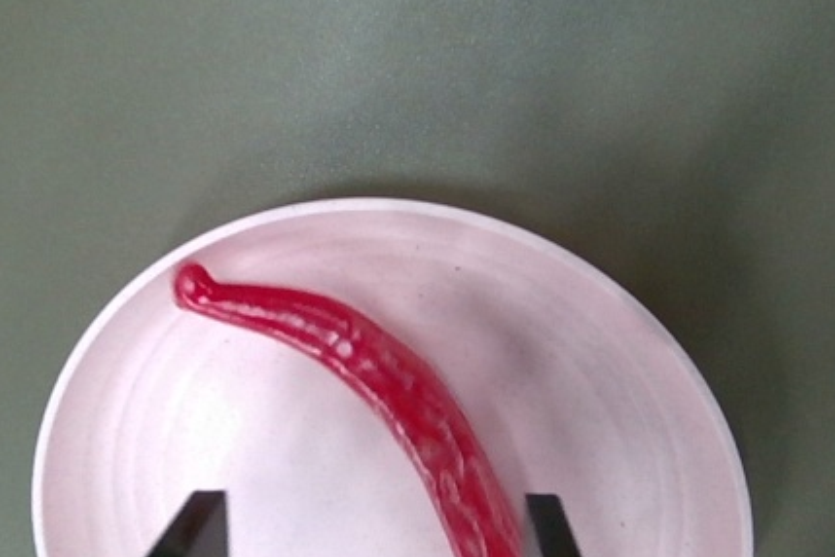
Question for the scene: gripper goes 2 cm ahead in its facing direction — is the red chili at 398,419 still beyond it? (Y/N)
Answer:
Y
the move, not forward, that aims the claw at the red chili at 398,419?
Answer:
Shift it 0.4 cm to the right and 1.0 cm up.
